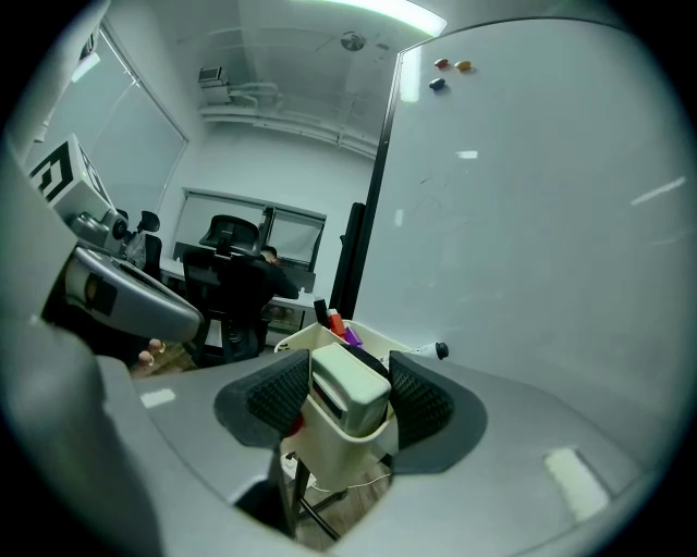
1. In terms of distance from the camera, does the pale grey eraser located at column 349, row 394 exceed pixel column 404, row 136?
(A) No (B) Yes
A
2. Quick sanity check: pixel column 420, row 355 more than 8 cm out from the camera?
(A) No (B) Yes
B
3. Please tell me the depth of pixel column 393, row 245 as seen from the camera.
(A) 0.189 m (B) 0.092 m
A
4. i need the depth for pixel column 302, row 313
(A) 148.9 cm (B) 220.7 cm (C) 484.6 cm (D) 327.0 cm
B
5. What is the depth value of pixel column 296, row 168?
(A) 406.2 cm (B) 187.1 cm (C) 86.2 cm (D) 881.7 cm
B
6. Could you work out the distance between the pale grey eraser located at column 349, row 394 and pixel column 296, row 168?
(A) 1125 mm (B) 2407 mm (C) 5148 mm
B
